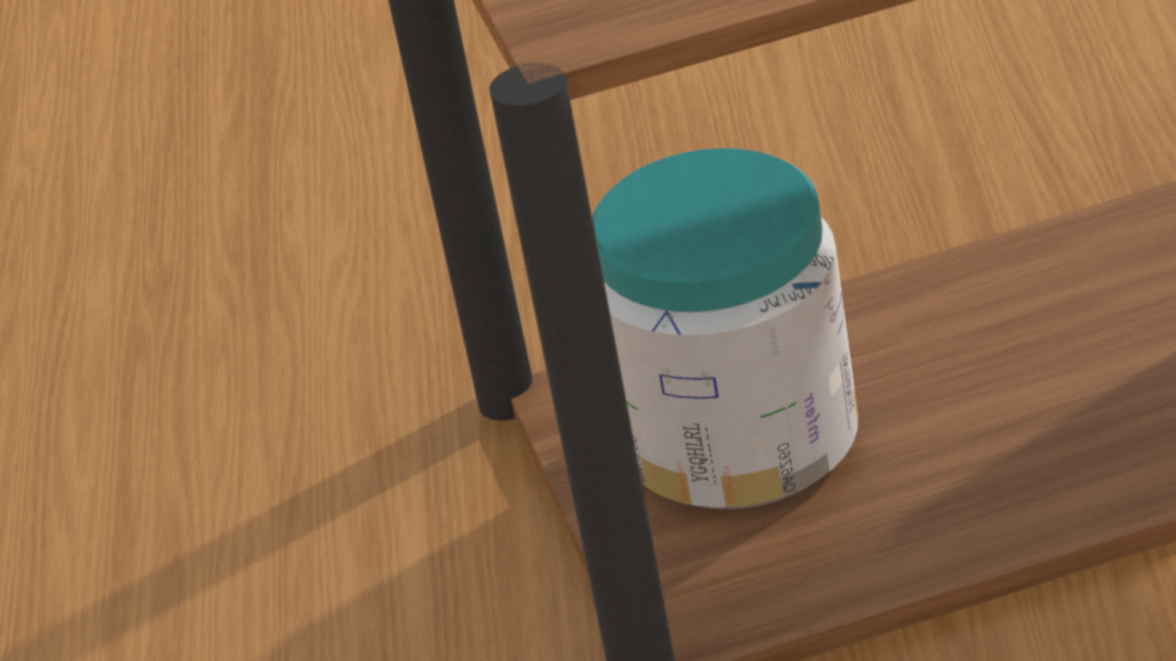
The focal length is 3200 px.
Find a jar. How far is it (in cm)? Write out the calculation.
Position in the image: (727, 327)
Edge pixels: (698, 150), (764, 503)
Apparent span = √((764 − 698)² + (503 − 150)²) = 359 px
True span ≈ 11.7 cm
Distance from the camera = focal length × true span ÷ apparent span = 3200 × 11.7 ÷ 359 = 104.3 cm
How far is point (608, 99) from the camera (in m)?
1.28
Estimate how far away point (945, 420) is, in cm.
107.3
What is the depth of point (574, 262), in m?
0.88
